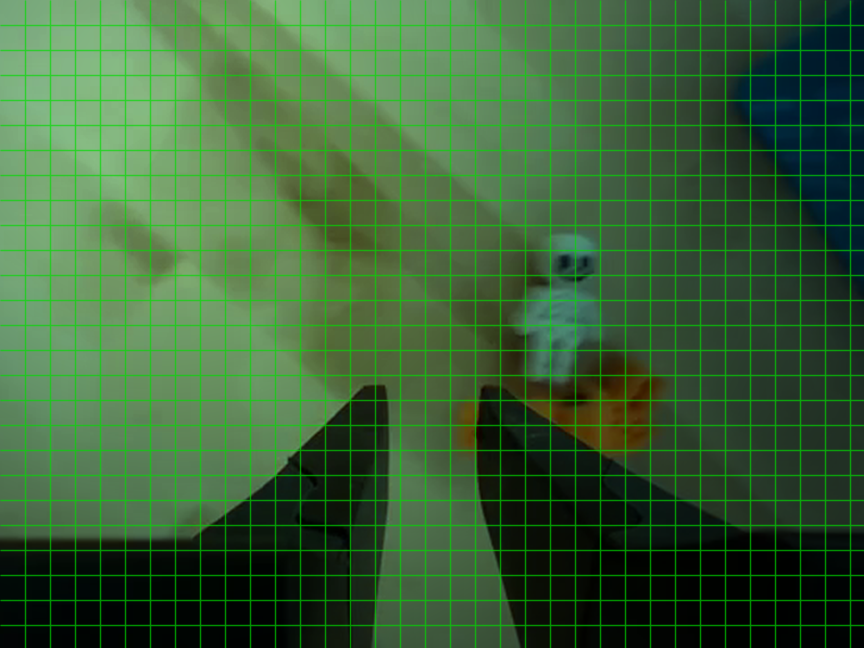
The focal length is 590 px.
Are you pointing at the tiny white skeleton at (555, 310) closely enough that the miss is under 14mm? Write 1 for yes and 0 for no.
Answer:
0
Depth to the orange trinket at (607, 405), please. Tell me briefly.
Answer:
About 135mm from the camera.
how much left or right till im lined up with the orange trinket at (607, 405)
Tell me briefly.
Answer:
My estimate is 40mm to the right.
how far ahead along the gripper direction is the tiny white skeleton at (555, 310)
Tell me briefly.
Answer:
Still 32mm.
